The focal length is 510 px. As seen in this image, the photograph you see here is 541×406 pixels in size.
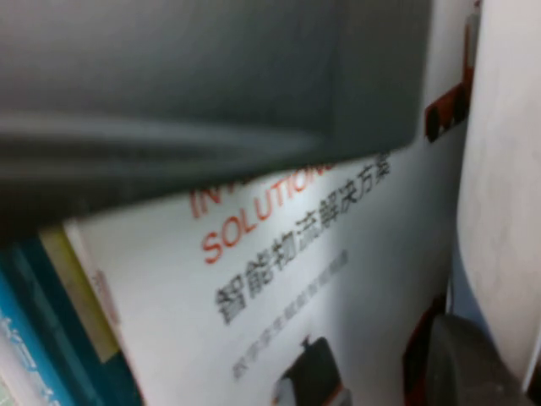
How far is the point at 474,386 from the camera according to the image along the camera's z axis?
0.08 metres

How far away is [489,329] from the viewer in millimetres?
102

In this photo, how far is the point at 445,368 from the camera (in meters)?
0.10

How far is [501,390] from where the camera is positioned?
8.1 centimetres

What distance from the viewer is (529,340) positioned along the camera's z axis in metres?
0.10

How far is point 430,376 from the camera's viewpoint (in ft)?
0.38

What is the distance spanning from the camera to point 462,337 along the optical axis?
9.9cm

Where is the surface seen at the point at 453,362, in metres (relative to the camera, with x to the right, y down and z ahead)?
(0.034, 0.027, 0.091)

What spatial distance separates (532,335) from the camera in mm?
92

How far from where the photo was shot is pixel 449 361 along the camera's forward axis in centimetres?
9.5

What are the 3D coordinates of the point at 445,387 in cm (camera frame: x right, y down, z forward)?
(3.4, 3.4, 9.7)
